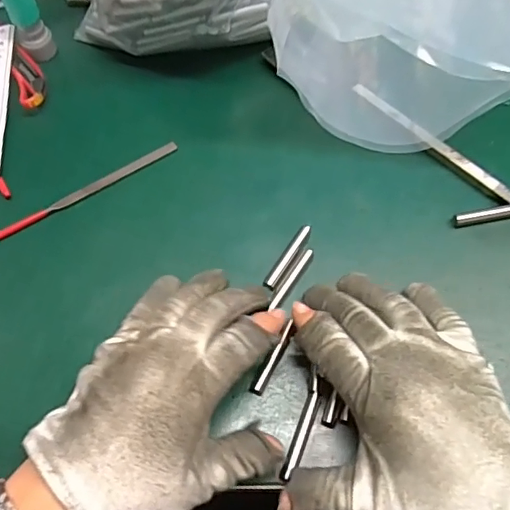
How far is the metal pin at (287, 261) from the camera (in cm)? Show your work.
Opposite edges: (310, 225), (266, 287)
Real size ≈ 4.8 cm
Size in pixels = √((310 − 266)² + (287 − 225)²) = 76 px
Focal length ≈ 520 px
Depth = focal length × real size ÷ size in pixels = 520 × 4.8 ÷ 76 = 32.8 cm
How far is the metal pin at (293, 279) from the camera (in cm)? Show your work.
Opposite edges: (310, 249), (269, 310)
Real size ≈ 4.6 cm
Size in pixels = √((310 − 269)² + (310 − 249)²) = 73 px
Depth = focal length × real size ÷ size in pixels = 520 × 4.6 ÷ 73 = 32.8 cm
